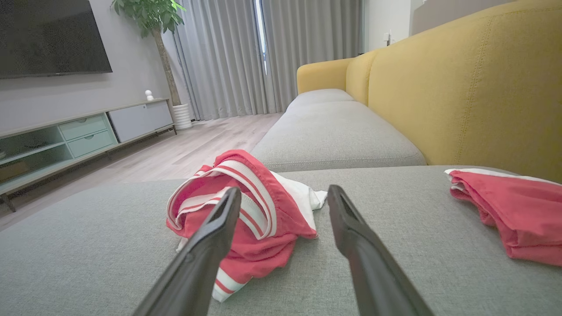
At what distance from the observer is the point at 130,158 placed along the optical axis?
221.7cm

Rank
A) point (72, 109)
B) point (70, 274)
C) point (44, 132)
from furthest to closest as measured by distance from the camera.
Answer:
point (72, 109)
point (44, 132)
point (70, 274)

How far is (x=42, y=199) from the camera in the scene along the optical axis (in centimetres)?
149.8

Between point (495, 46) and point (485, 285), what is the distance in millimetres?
513

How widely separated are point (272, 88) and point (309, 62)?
0.71m

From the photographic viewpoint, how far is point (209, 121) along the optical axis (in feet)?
12.39

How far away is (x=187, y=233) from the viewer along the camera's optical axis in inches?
8.94

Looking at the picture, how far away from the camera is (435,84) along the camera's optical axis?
1.941ft

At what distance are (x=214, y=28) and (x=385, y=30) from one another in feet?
8.56

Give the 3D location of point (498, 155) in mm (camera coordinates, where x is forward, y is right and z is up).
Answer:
(493, 514, 49)

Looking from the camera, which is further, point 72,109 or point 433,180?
point 72,109

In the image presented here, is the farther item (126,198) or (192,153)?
(192,153)

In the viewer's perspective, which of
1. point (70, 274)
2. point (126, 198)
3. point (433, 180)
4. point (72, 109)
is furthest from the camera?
point (72, 109)

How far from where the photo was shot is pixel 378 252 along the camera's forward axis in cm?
7.0

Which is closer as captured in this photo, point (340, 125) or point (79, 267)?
point (79, 267)

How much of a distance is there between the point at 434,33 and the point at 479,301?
0.79 meters

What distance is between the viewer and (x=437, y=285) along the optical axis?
0.20m

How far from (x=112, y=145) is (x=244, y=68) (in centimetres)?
230.8

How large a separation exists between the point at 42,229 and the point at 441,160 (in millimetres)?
909

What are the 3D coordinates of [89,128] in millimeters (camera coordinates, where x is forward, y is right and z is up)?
(1875, -1710, 422)

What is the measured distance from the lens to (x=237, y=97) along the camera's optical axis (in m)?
3.74

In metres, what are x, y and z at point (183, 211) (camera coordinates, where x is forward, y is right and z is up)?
(0.235, -0.107, -0.040)

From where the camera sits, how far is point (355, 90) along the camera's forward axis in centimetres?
185.6
